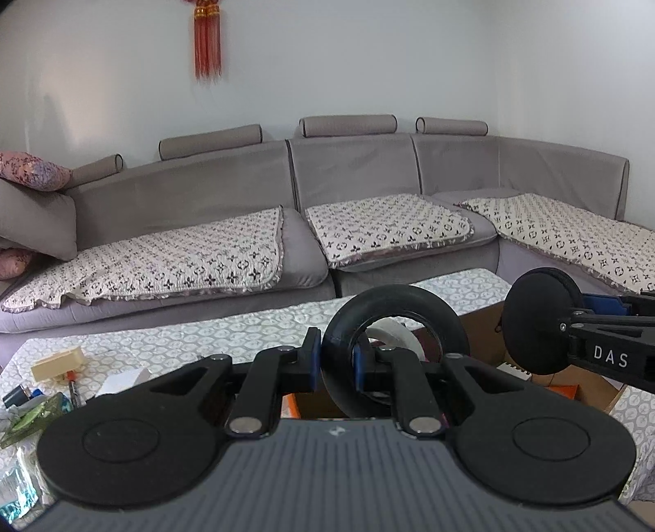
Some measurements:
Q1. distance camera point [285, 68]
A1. The camera sees point [285, 68] at a depth of 111.3 centimeters.

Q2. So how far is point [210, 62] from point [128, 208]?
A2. The Euclidean distance from point [210, 62] to point [128, 208] measures 70.5 centimeters.

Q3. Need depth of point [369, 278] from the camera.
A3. From the lens, point [369, 278] is about 80.8 centimeters away.

